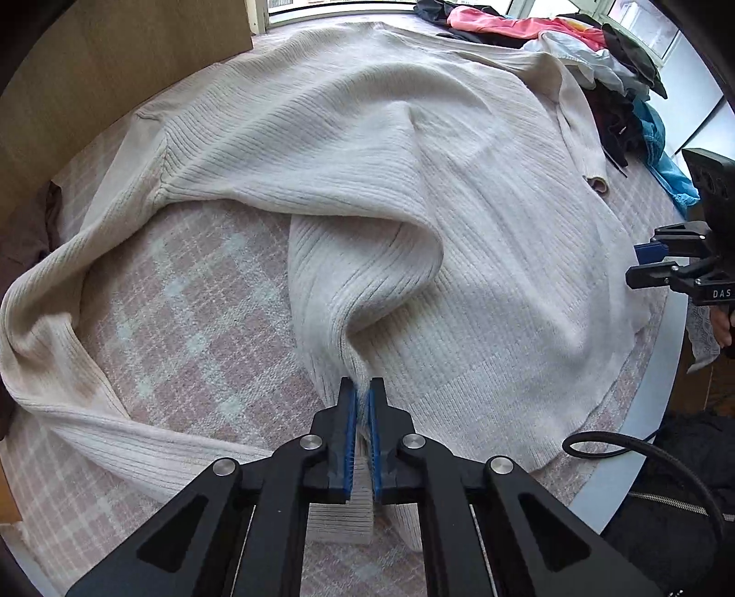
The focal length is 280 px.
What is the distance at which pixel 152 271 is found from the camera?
0.127 m

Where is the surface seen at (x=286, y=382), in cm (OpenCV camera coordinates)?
(-3.4, 3.2, 11.8)

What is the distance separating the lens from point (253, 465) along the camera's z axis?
2.68 inches

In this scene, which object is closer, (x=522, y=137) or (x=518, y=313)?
(x=518, y=313)

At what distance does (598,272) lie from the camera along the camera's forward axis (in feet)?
0.496

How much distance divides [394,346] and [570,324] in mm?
113

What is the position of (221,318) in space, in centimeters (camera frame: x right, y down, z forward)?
(-6.9, 0.4, 12.4)

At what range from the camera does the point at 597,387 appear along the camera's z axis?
0.129m

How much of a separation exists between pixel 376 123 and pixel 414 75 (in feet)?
0.266

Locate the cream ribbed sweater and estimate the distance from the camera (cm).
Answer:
(413, 183), 12.4 cm

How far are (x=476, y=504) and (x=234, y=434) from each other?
0.102m

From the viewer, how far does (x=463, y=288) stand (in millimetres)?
135

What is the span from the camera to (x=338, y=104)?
157 mm

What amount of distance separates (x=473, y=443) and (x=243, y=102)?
0.295m

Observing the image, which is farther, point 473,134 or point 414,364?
point 473,134

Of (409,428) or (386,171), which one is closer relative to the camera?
(409,428)

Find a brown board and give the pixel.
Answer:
(115, 69)

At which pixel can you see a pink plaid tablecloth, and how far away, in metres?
[193,299], 0.125 metres

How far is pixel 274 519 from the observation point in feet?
0.152

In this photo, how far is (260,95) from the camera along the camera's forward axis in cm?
17.9

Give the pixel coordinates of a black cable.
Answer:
(642,446)
